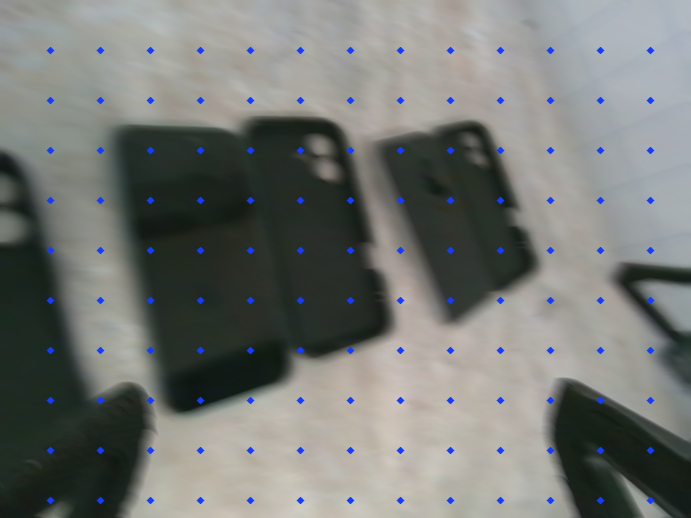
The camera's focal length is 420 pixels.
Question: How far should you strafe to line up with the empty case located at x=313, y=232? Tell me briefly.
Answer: Close to 0.8 inches to the left.

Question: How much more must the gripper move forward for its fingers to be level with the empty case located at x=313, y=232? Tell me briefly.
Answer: 6.9 inches along the approach axis.

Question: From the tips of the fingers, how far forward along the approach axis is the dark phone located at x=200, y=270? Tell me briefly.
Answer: Roughly 4.7 inches ahead of the tips.

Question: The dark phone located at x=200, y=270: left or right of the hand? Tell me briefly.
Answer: Left, I think.

